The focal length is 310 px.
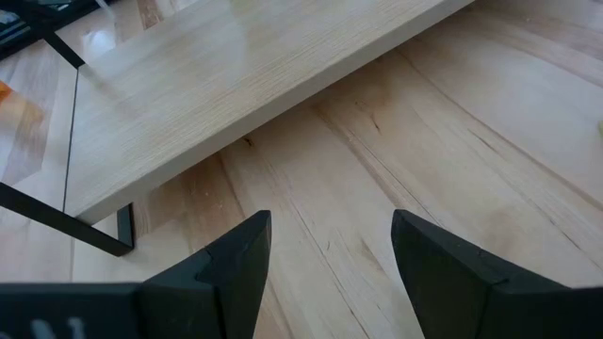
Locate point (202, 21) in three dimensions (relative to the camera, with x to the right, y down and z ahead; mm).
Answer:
(-95, -138, 279)

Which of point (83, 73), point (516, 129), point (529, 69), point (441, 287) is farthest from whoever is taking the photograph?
point (83, 73)

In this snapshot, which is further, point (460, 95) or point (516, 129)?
point (460, 95)

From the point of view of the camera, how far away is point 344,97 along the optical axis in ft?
0.750

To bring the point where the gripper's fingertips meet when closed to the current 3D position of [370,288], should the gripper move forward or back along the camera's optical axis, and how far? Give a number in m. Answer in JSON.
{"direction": "forward", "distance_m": 0.037}

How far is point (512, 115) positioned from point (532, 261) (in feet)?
0.289

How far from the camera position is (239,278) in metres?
0.070

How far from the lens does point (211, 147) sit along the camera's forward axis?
182 millimetres

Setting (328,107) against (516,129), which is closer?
(516,129)

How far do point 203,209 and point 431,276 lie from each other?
0.163 meters

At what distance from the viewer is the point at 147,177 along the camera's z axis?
17.7 cm

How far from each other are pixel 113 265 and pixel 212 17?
8.71 inches

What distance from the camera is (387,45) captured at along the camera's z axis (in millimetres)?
191

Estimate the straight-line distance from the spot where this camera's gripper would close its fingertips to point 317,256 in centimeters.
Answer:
6.1

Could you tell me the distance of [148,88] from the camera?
232mm

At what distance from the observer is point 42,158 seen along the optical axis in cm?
30.9

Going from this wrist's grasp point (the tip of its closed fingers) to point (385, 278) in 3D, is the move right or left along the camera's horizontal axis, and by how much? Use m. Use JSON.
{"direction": "right", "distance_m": 0.028}

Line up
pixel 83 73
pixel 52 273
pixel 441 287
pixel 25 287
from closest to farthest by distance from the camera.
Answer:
pixel 25 287 → pixel 441 287 → pixel 52 273 → pixel 83 73

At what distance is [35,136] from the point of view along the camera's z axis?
347mm

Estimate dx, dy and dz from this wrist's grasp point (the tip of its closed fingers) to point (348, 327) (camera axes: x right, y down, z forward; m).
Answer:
(0.009, 0.053, 0.030)

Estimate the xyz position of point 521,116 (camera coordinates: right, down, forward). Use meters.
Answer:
(0.126, -0.032, 0.175)

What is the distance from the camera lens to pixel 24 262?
0.749ft

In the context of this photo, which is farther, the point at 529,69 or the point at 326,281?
the point at 529,69

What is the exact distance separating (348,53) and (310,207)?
3.80 inches

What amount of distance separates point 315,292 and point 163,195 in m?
0.140

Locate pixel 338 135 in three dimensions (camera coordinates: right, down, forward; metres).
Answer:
(0.023, -0.024, 0.209)

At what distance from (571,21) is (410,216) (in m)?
0.216
